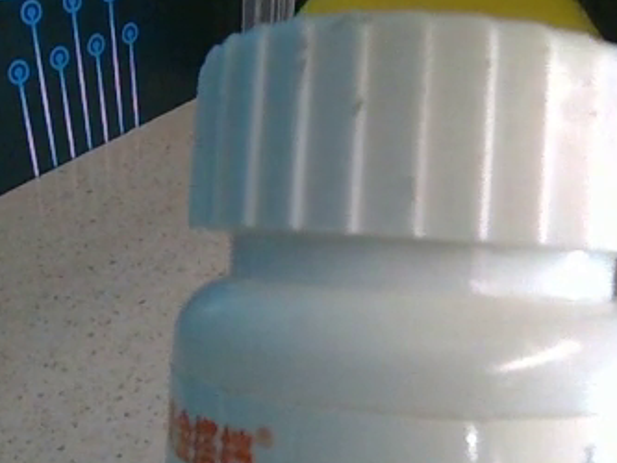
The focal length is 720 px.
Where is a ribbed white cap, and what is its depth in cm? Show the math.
Location: (378, 125)
Endpoints: (422, 238), (436, 15)
Span in pixels = √((436 − 422)² + (238 − 15)²) = 223 px
Real span ≈ 1.5 cm
Depth = focal length × real span ÷ span in pixels = 720 × 1.5 ÷ 223 = 4.8 cm
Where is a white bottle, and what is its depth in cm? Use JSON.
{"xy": [415, 439], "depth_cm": 4.4}
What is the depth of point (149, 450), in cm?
37.6
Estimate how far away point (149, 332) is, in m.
0.443
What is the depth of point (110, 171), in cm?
58.0
